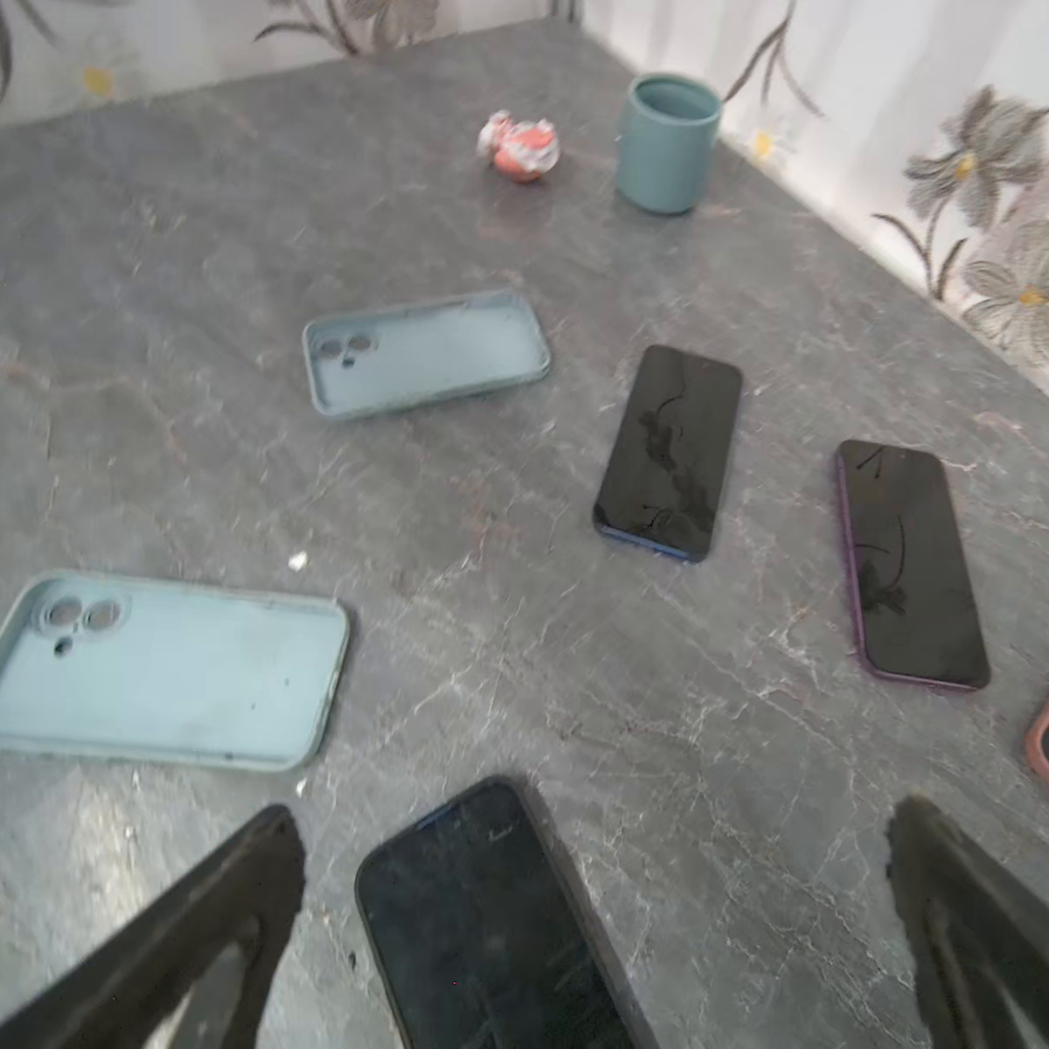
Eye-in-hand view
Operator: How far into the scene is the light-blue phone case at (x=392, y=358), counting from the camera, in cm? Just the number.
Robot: 38.9
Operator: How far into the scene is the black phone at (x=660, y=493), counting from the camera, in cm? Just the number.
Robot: 35.1
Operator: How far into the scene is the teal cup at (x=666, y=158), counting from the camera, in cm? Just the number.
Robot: 46.3
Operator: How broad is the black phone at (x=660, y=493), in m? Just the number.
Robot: 0.070
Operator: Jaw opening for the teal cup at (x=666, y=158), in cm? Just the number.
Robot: 7.5
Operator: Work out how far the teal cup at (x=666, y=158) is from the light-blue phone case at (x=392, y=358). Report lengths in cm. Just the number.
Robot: 26.0
